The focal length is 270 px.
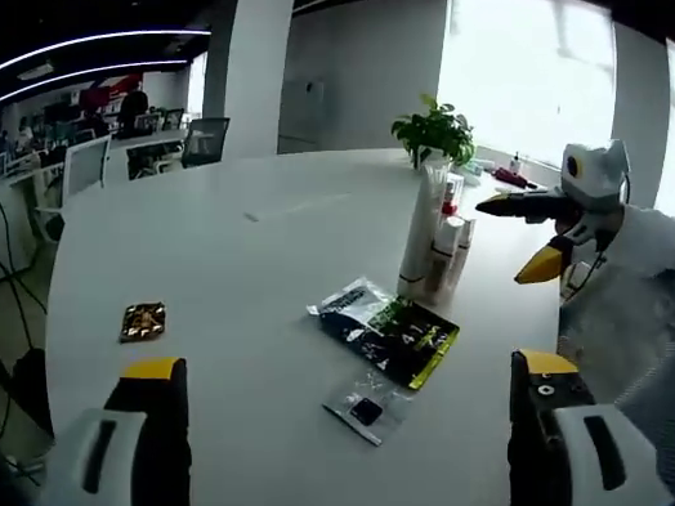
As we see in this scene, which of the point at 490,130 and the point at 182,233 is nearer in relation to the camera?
the point at 182,233

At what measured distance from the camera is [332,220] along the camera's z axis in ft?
1.879

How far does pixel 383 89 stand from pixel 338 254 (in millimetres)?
2801

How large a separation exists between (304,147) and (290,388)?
11.850 feet

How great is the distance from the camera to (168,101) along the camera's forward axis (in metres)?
4.404

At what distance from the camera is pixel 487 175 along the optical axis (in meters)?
1.390

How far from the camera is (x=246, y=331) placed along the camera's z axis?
0.287m

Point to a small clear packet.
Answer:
(369, 407)

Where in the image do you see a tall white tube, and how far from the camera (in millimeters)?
[425, 227], 308 millimeters

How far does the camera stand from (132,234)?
437 mm

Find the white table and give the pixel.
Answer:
(244, 259)

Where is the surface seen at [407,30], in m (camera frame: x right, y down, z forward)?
(0.724, -2.369, 2.107)

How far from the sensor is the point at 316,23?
9.089ft

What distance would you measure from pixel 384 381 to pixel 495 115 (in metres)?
2.627

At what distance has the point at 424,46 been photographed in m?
2.086

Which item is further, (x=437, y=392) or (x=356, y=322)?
(x=356, y=322)

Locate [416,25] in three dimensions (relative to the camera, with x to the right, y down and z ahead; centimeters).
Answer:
(81.0, -239.4, 202.4)

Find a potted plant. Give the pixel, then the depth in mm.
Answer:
(433, 131), 1018 mm

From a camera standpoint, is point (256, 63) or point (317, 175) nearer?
point (317, 175)

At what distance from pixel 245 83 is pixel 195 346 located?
2.901 meters

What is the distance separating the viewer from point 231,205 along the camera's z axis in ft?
2.000
